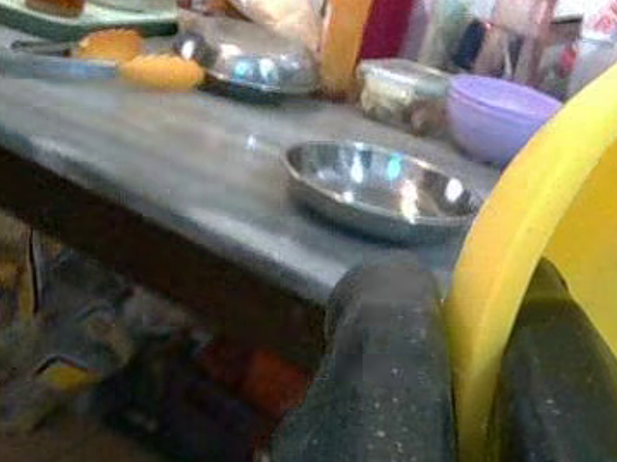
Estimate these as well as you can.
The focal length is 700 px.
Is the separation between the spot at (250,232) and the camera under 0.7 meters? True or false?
true
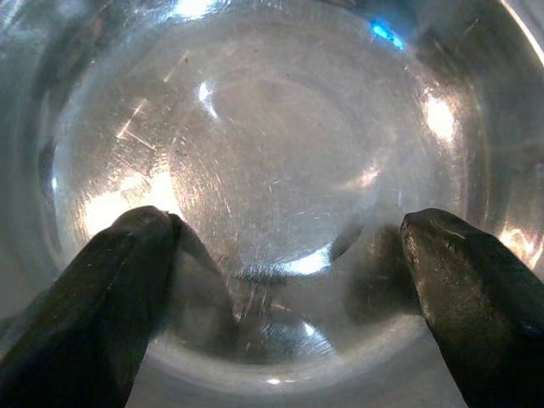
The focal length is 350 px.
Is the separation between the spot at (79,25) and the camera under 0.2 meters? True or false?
true
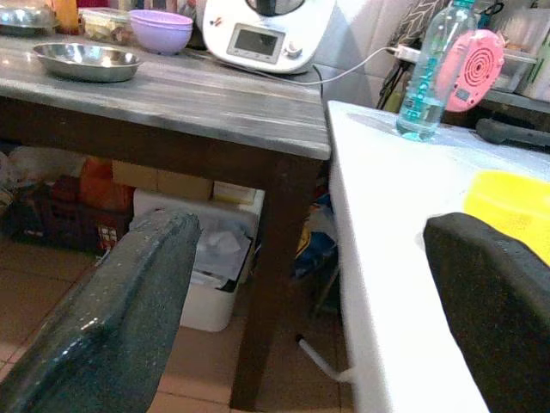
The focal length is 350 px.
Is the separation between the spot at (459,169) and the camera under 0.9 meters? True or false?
true
